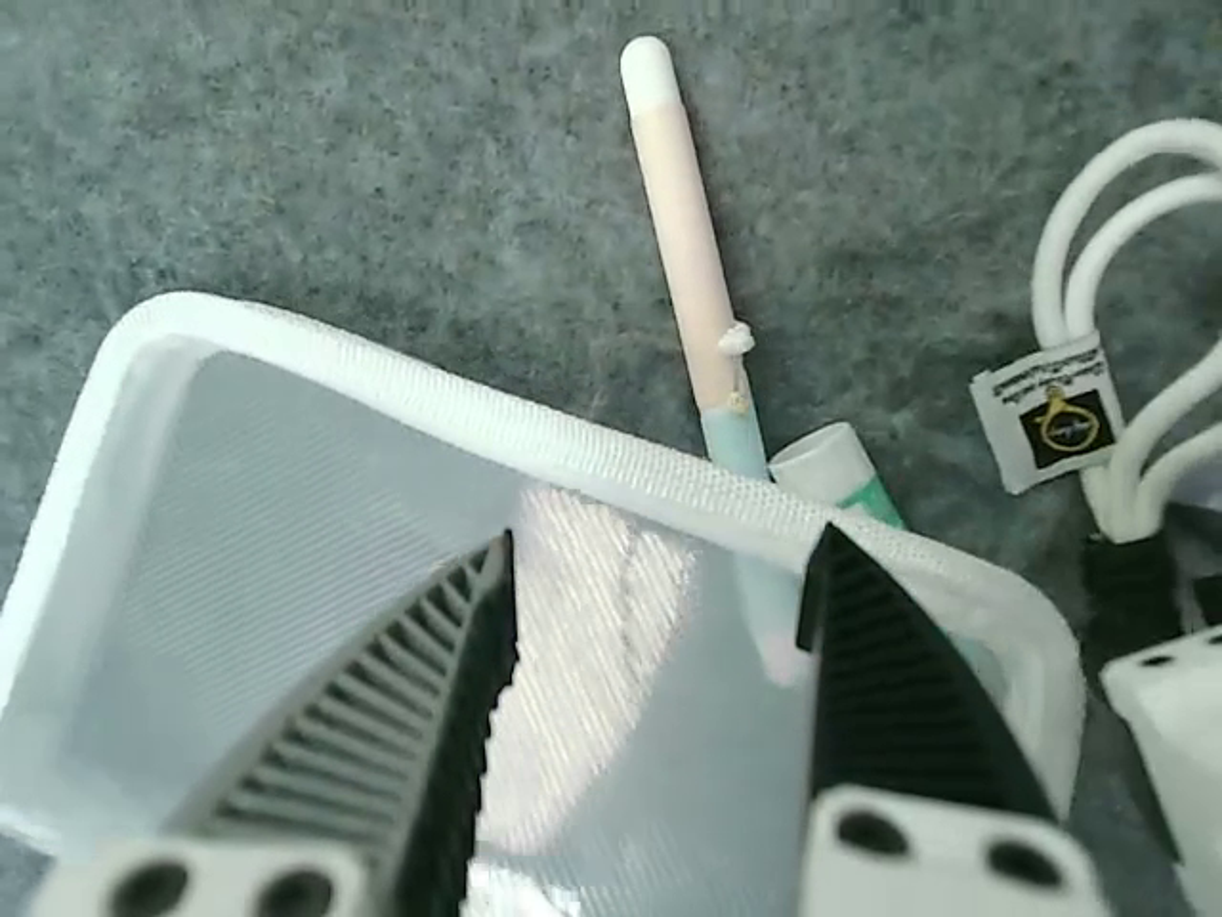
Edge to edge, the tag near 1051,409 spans 2.9 centimeters.
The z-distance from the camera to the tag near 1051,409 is 19.4 centimeters.
